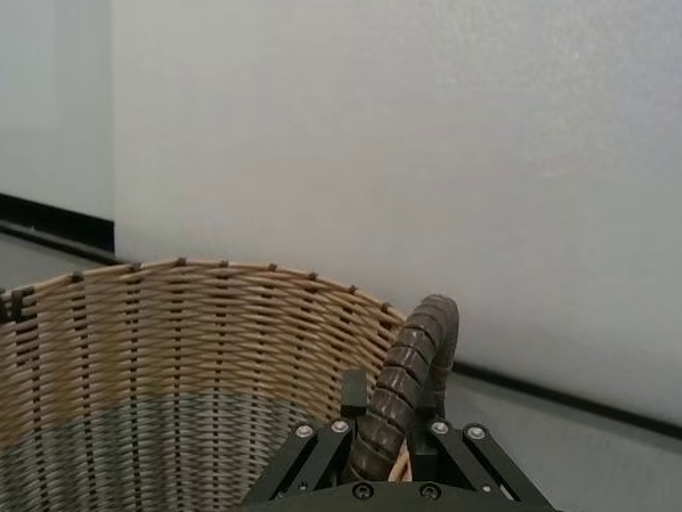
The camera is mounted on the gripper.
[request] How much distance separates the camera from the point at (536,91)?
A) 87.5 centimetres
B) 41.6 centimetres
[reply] B)
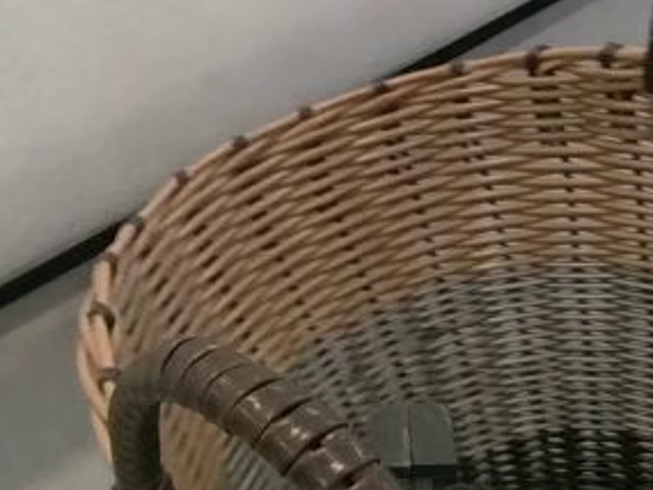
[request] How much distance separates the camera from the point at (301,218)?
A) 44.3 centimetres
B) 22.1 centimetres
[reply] A)
